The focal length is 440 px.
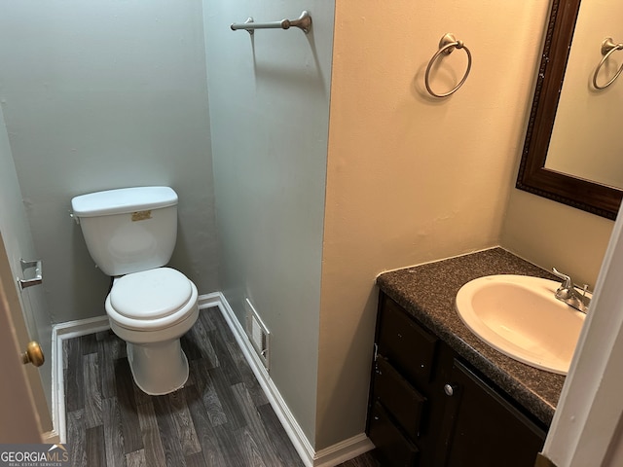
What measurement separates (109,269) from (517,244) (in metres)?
1.81

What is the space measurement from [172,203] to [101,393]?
3.04 feet

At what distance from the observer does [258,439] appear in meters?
1.78

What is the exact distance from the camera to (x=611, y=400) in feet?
1.52

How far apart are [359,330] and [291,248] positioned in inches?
14.2

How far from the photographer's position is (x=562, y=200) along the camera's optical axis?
4.40ft

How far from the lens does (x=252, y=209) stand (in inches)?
72.6

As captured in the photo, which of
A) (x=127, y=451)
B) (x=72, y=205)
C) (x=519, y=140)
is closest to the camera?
(x=519, y=140)

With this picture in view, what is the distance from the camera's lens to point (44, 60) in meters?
1.87

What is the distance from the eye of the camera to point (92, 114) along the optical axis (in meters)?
2.03

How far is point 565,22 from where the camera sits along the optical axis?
4.13 ft

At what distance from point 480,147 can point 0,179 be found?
162cm

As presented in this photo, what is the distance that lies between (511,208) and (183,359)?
64.6 inches

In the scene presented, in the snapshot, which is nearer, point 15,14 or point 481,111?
point 481,111

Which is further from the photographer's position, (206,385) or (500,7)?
(206,385)

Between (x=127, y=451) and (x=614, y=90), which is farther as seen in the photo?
(x=127, y=451)

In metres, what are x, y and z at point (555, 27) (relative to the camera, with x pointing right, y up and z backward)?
(0.72, 0.60, -1.29)

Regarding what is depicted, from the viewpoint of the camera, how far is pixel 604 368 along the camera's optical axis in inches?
18.5

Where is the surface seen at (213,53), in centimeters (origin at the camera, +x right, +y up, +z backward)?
(-45, 83, -204)

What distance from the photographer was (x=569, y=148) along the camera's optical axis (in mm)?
1306

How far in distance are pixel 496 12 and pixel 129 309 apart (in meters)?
1.69

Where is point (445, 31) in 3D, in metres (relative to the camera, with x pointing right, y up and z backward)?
(0.36, 0.55, -1.18)

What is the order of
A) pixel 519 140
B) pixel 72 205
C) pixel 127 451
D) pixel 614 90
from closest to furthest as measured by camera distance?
pixel 614 90, pixel 519 140, pixel 127 451, pixel 72 205
